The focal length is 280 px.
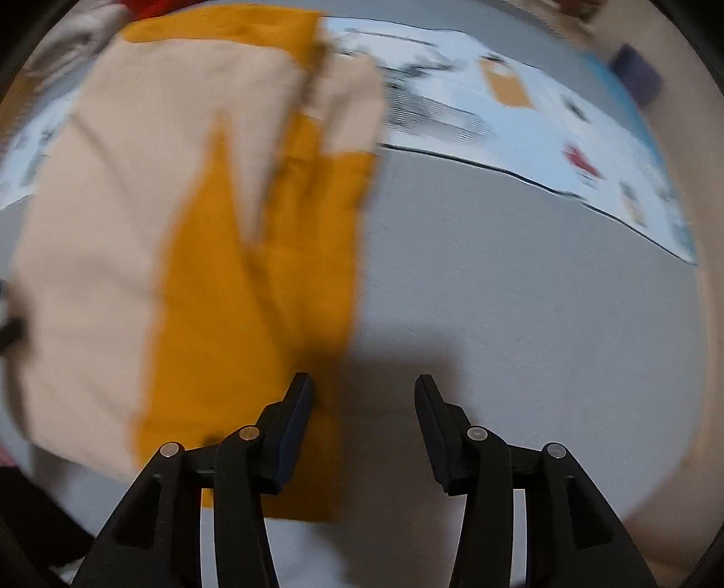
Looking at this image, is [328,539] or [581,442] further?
[581,442]

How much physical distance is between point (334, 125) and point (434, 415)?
0.183m

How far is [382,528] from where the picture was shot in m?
0.147

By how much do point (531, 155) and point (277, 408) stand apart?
12.32 inches

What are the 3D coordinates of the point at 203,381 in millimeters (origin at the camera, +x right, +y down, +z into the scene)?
(-76, 36, 114)

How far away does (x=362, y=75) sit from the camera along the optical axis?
17.0cm

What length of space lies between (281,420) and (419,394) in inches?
2.08

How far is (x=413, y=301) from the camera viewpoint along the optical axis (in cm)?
17.8

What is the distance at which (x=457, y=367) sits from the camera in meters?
0.174

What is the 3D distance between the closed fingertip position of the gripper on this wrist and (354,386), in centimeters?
3.8

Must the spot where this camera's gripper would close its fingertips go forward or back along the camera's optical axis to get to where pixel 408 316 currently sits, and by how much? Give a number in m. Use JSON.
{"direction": "forward", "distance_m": 0.047}

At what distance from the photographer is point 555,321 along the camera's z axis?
190 millimetres

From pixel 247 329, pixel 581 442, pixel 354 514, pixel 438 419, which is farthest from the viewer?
pixel 581 442

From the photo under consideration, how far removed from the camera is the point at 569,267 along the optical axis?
20.2 centimetres

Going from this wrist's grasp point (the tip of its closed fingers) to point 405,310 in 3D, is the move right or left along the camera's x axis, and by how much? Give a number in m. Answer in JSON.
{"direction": "right", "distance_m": 0.026}

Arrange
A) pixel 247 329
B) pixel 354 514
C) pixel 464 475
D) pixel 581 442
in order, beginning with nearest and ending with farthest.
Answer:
pixel 464 475
pixel 247 329
pixel 354 514
pixel 581 442

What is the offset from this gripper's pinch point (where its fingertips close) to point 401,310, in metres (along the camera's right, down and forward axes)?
(0.023, -0.035, 0.047)

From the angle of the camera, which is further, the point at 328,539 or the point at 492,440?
the point at 328,539

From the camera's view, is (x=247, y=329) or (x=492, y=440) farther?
(x=247, y=329)

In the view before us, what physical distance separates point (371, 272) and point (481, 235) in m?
0.093

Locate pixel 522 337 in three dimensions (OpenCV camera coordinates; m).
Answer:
(0.120, 0.023, 0.184)

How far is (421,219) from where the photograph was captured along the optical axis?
19.0cm

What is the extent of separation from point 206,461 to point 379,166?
8.24 inches

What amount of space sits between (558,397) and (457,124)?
0.862 feet

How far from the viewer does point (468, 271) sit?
187 millimetres

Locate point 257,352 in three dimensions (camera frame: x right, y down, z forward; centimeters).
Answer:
(-5.0, 2.1, 12.4)

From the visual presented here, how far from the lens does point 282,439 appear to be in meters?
0.074
